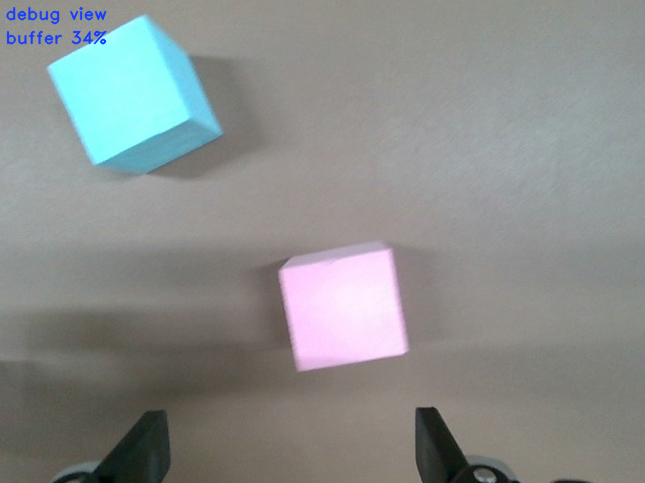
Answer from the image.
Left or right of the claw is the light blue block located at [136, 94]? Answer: left
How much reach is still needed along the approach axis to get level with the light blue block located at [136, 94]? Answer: 6.9cm
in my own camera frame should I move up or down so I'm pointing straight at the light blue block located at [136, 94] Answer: up
